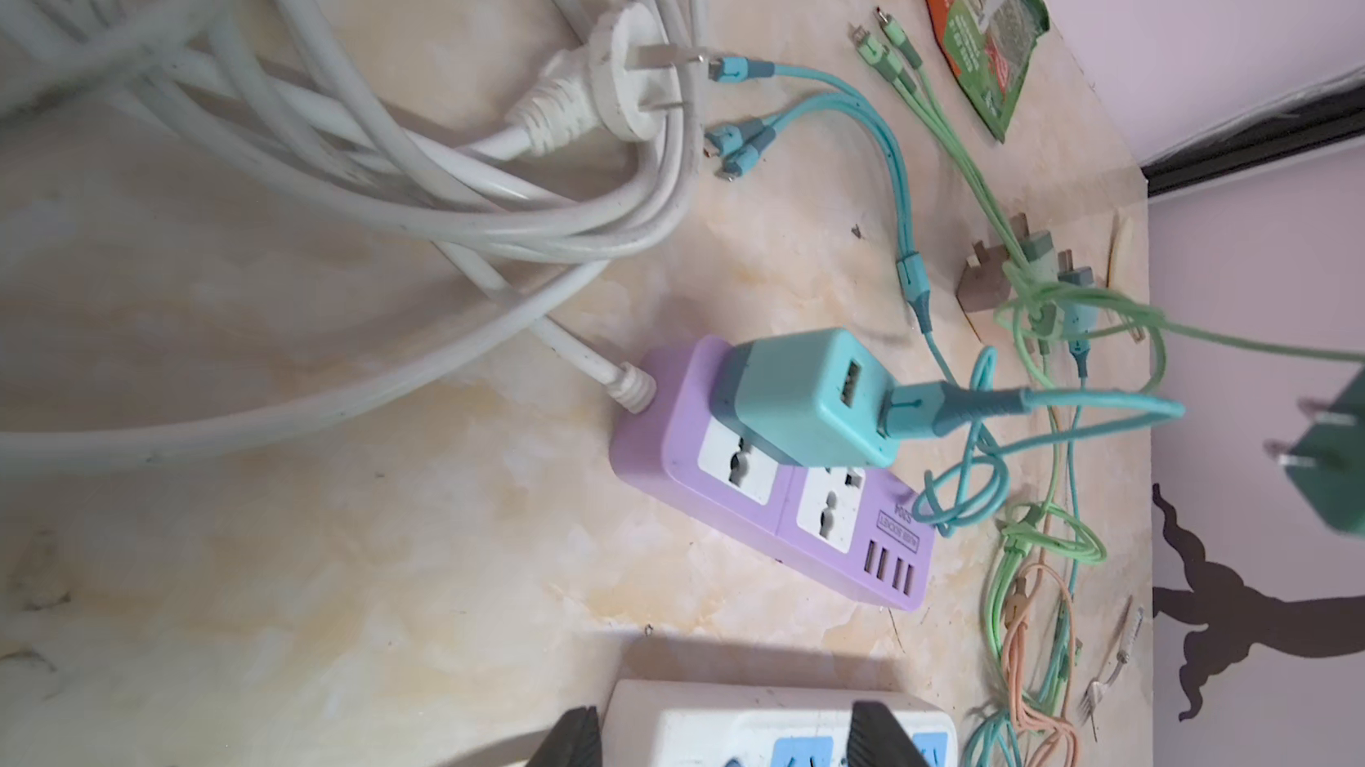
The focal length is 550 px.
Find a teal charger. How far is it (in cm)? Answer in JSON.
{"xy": [802, 387], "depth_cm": 14.5}
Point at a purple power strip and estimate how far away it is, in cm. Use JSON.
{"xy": [883, 568], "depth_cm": 23.4}
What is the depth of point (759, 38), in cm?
24.2
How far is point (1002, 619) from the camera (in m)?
0.366
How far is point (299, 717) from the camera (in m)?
0.130
